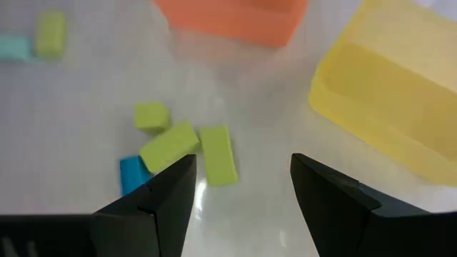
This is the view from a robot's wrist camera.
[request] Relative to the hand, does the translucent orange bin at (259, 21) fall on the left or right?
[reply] right
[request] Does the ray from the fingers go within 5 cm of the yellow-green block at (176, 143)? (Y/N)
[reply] N
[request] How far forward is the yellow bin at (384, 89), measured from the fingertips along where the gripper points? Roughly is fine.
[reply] 17 cm
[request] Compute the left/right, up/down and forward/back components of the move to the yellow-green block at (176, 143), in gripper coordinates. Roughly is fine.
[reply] left by 6 cm, down by 4 cm, forward by 12 cm
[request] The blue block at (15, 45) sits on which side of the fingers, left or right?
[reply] left
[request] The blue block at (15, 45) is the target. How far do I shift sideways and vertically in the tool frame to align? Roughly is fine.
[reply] left by 30 cm, up by 5 cm
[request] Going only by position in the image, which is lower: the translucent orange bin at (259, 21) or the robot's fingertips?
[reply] the robot's fingertips
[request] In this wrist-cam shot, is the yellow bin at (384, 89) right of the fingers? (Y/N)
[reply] Y
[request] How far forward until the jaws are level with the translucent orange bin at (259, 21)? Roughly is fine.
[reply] 18 cm
